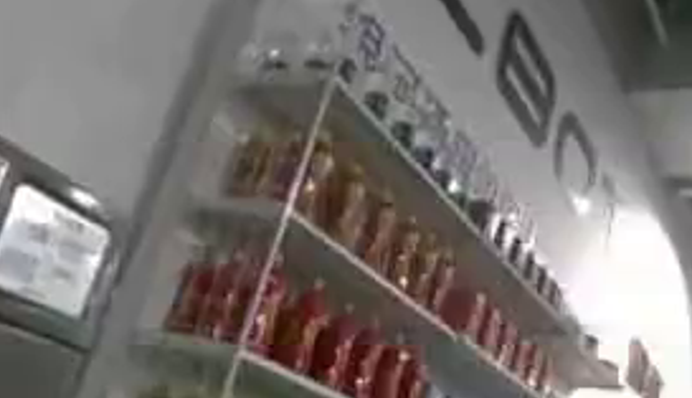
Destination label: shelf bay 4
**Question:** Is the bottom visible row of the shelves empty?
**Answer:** No, it holds items.

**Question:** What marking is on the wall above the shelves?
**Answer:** Large dark letters or characters are mounted on the pale wall.

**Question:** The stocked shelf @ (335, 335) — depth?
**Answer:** 6.2 feet, roughly.

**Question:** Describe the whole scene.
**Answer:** A tilted, blurry view shows white shelves along a pale wall, filled with rows of bottle-like items in red, amber and clear or dark tones. Large dark characters are on the wall above, and a bright area glows at the right. Part of a framed panel with a white sheet or screen is at the left edge.

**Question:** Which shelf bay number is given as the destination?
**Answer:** Bay 4

